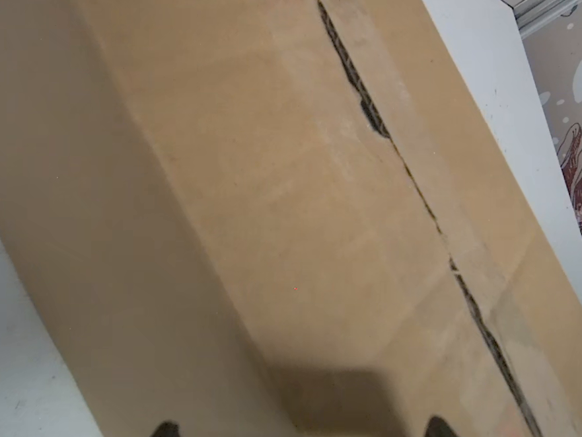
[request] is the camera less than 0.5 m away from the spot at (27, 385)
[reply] yes
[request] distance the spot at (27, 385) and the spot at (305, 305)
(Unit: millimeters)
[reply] 164
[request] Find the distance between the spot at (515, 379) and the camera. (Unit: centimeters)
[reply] 13.9
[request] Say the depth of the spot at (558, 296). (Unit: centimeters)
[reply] 17.4
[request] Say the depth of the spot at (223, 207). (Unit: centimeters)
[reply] 9.6
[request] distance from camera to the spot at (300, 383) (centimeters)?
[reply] 9.5
